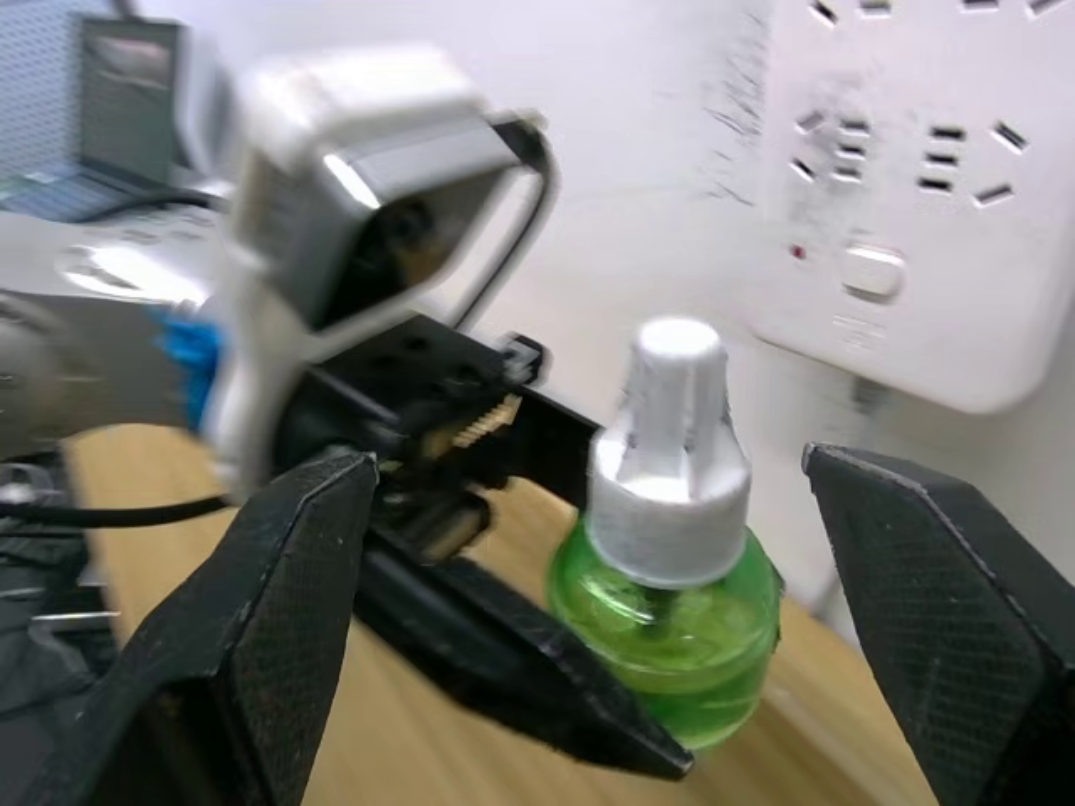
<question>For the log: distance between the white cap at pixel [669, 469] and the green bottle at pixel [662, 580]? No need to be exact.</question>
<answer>2 centimeters.</answer>
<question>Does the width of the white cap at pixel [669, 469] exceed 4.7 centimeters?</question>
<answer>No.</answer>
